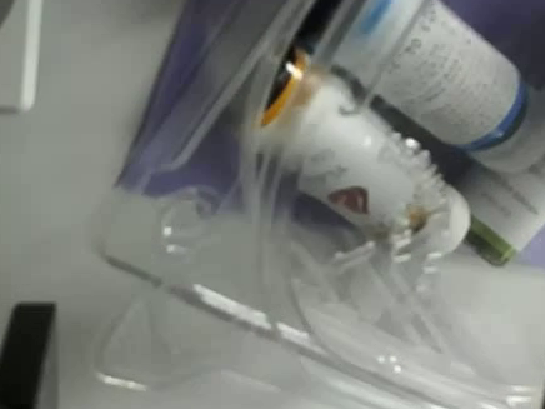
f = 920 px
viewer distance to point (464, 245) - 277mm
distance point (211, 53) to point (464, 245) - 110mm
point (475, 151) depth estimate - 234mm
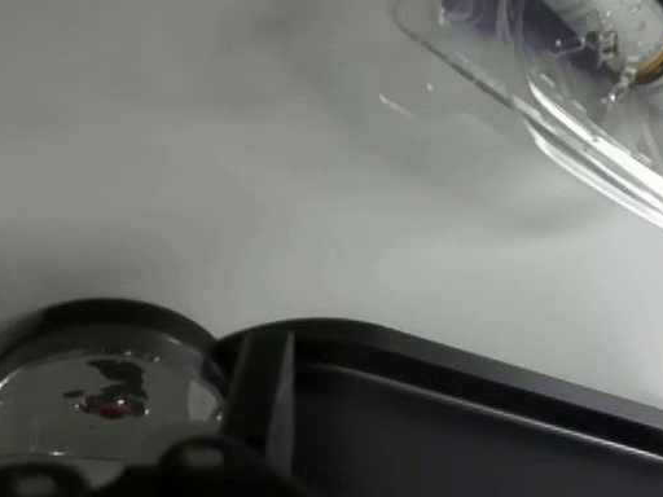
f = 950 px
viewer distance to point (202, 290) - 358mm
distance point (492, 418) to the black machine seen at (500, 466) - 23mm
the black machine seen at (500, 466) depth estimate - 365mm
